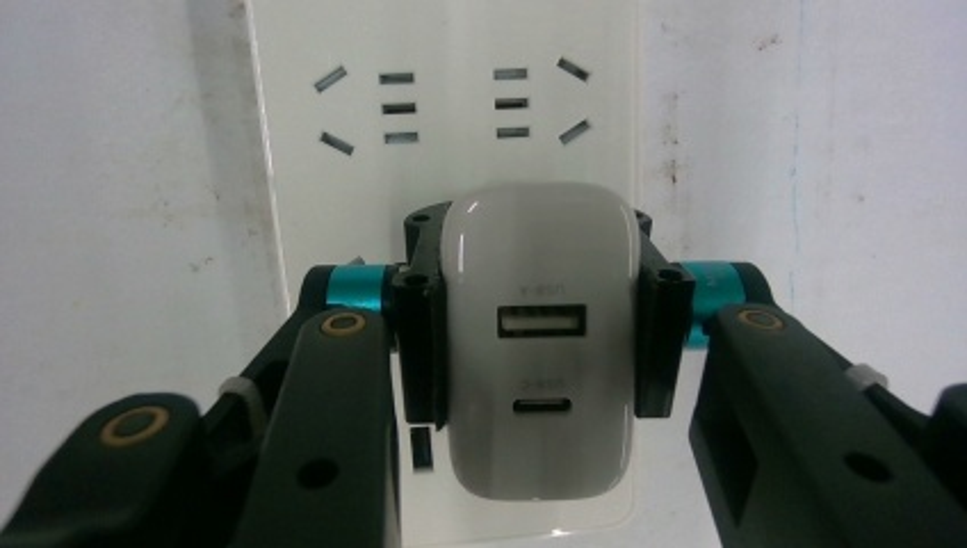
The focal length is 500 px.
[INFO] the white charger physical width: 3.3 cm
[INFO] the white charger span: 5.9 cm
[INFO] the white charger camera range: 8.7 cm
